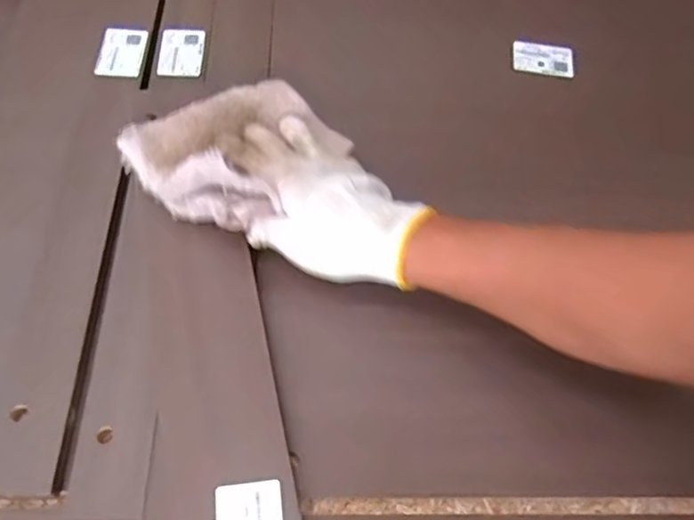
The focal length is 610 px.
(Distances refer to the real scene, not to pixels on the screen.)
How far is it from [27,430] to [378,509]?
0.244m

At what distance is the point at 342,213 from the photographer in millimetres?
430

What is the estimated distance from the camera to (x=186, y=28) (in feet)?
1.952

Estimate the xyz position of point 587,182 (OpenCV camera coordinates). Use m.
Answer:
(0.221, -0.072, 0.565)

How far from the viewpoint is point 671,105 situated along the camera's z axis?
0.597 meters

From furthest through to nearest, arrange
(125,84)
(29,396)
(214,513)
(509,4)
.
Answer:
(509,4)
(125,84)
(29,396)
(214,513)

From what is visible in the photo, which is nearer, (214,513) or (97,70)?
(214,513)

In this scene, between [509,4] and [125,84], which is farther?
[509,4]

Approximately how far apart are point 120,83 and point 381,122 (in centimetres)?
24.3

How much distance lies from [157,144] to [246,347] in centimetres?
17.5

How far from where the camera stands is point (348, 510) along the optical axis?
40.9cm

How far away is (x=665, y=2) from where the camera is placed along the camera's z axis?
66.3 centimetres

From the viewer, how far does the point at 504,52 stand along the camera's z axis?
2.026 feet

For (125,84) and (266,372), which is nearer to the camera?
(266,372)

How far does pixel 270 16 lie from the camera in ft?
2.055

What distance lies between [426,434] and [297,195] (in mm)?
194

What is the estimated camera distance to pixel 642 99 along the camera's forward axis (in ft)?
1.967

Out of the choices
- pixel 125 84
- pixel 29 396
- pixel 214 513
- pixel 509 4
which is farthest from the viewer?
pixel 509 4

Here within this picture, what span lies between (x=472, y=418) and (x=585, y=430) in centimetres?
8.6

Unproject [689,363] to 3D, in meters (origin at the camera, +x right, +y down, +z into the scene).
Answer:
(0.195, 0.059, 0.350)

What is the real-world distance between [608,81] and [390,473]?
0.440 m

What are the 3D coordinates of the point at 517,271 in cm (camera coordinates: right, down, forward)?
(10.7, 0.7, 38.7)

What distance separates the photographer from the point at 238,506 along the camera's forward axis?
38.3 centimetres
